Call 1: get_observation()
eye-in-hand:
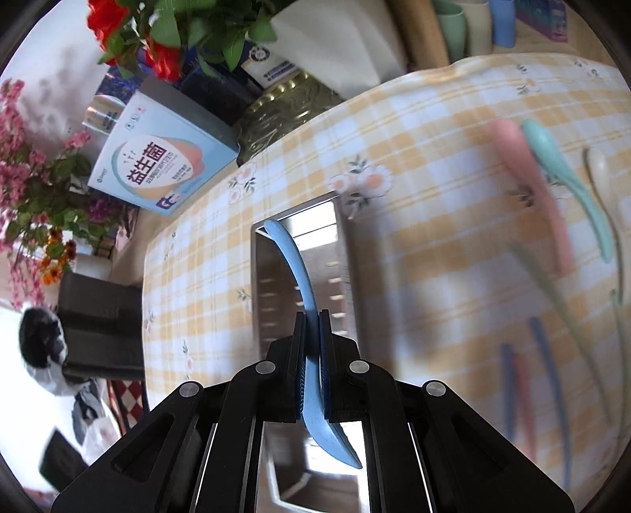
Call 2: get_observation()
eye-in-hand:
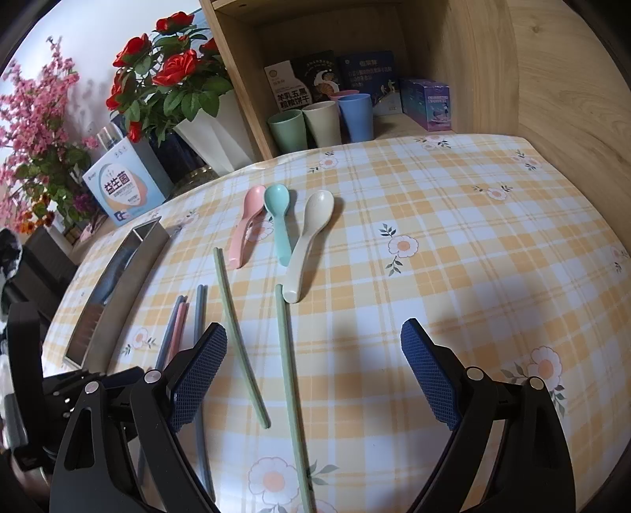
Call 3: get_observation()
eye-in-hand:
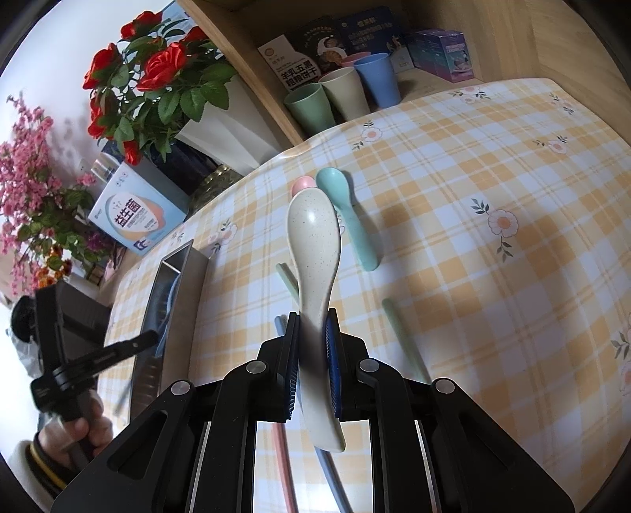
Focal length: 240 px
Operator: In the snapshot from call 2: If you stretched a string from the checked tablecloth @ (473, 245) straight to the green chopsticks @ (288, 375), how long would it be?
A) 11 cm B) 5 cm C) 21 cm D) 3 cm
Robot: C
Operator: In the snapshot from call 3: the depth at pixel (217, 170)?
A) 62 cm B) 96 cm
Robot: A
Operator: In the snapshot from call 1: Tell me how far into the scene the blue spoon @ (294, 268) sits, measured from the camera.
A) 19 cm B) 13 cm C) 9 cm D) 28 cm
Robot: B
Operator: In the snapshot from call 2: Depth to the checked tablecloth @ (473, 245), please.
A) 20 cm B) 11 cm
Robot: A
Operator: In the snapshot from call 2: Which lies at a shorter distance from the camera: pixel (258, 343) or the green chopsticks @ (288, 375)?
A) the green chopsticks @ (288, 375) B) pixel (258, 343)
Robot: A
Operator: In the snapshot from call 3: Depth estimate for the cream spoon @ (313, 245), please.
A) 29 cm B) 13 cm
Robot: B
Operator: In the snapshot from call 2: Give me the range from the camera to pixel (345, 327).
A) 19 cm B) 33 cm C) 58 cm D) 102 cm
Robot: A
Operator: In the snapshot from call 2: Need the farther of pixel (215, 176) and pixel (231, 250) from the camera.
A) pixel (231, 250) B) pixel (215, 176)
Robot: B
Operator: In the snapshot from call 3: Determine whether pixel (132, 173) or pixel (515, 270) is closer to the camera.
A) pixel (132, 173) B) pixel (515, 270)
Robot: B
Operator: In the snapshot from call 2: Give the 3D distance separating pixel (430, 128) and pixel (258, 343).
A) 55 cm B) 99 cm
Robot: A
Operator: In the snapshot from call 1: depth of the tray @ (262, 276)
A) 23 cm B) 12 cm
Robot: A
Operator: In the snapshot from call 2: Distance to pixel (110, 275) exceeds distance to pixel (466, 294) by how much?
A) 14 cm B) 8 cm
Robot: A
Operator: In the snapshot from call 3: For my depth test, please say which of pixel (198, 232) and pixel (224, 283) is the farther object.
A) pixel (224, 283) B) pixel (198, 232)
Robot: B
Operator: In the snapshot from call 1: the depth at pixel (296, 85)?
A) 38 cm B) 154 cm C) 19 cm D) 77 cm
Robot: A
